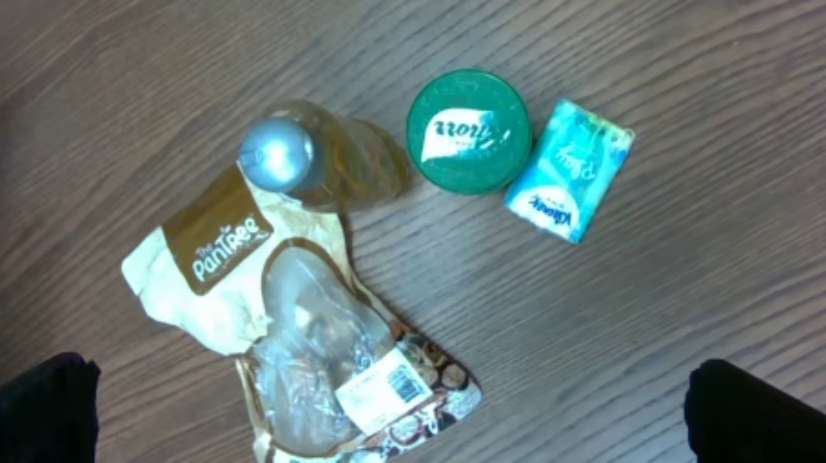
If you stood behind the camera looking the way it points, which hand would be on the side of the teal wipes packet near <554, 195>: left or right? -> right
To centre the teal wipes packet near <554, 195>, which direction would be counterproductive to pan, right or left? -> left
